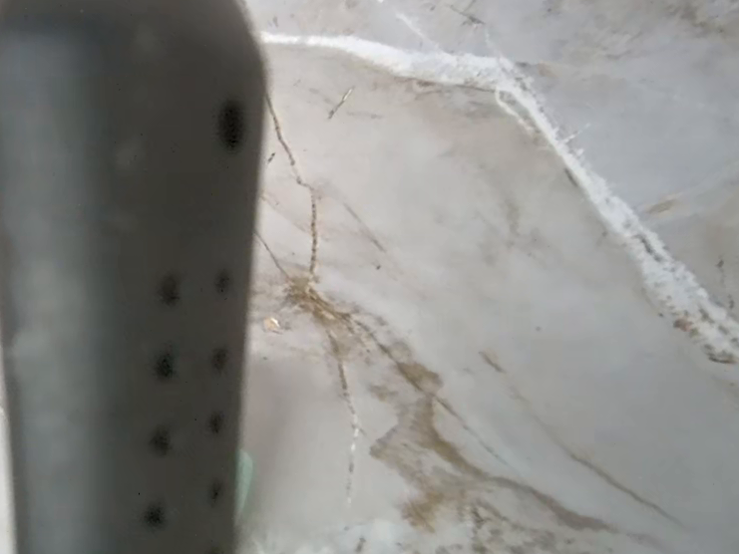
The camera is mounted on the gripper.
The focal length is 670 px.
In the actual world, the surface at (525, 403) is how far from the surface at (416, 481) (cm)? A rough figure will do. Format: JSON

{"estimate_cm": 4}

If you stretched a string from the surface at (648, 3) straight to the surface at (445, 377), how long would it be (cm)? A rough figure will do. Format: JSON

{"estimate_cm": 14}

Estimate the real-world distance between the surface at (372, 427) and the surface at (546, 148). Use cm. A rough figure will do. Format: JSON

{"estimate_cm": 10}

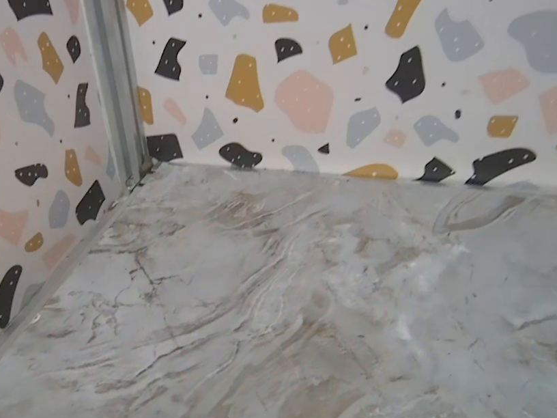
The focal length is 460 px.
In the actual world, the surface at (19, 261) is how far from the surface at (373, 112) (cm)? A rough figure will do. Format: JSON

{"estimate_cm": 36}

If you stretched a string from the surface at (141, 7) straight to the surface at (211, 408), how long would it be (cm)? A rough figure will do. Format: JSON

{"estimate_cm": 38}

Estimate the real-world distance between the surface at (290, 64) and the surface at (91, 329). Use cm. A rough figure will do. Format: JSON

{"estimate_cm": 30}

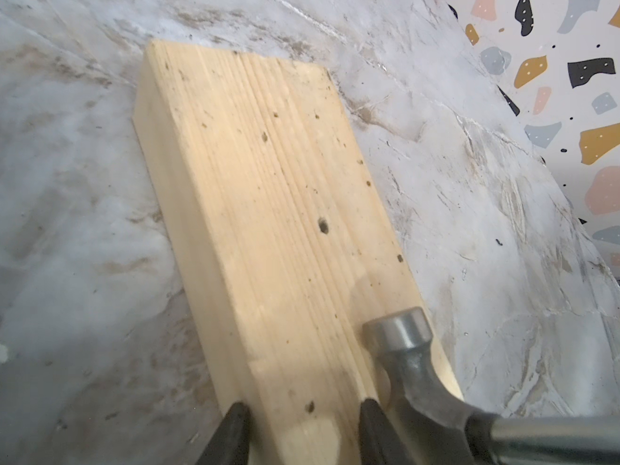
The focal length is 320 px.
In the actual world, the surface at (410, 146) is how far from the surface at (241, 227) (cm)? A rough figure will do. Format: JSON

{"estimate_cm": 18}

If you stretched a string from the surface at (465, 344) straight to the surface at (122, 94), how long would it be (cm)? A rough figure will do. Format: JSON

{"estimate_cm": 22}

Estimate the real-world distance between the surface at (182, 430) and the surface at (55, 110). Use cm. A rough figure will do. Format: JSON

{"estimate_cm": 11}

